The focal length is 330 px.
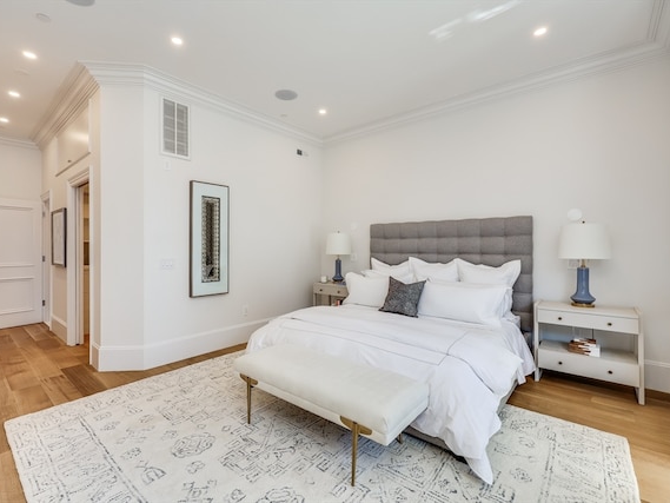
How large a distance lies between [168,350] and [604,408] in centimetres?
419

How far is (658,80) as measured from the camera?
3.08 meters

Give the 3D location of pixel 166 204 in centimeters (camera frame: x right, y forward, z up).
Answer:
(-191, 362, 53)

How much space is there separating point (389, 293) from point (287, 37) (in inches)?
103

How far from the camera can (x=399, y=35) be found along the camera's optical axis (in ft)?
9.44

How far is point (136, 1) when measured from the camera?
2.41 m

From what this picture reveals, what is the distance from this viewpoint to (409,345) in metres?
2.42

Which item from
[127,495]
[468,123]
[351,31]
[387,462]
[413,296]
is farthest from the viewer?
[468,123]

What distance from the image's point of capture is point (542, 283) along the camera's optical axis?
11.8 feet

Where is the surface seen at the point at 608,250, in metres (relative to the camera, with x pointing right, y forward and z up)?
(2.45, 3.04, 0.01)

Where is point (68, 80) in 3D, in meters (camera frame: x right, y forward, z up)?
(-2.96, 3.52, 1.90)

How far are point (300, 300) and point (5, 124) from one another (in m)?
5.13

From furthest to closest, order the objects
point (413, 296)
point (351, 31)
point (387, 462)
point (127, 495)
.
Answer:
point (413, 296) → point (351, 31) → point (387, 462) → point (127, 495)

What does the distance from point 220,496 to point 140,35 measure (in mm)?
3560

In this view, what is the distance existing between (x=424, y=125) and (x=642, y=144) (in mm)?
2213

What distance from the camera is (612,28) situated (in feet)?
9.26

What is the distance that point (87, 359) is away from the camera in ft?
12.2

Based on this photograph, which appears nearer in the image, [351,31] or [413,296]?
[351,31]

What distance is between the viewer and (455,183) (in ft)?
13.8

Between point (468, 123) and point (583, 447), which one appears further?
point (468, 123)

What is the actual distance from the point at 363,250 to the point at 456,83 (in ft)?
8.21

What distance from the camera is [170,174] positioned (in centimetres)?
364
